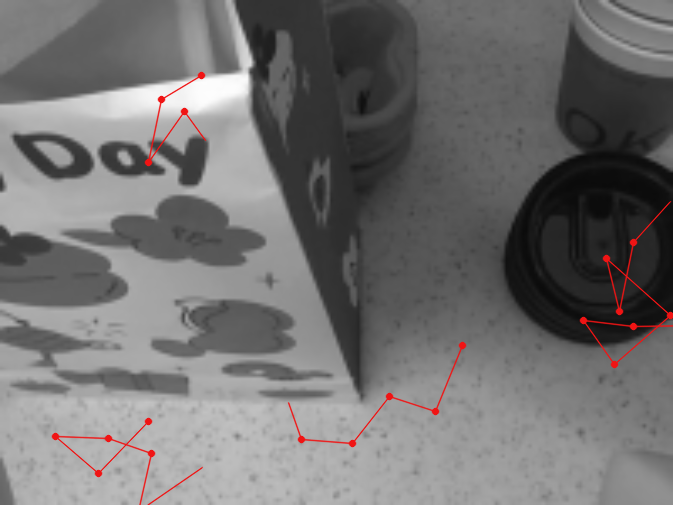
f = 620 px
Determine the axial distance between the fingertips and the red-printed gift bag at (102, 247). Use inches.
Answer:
3.5 inches
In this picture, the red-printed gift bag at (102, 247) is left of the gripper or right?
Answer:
left
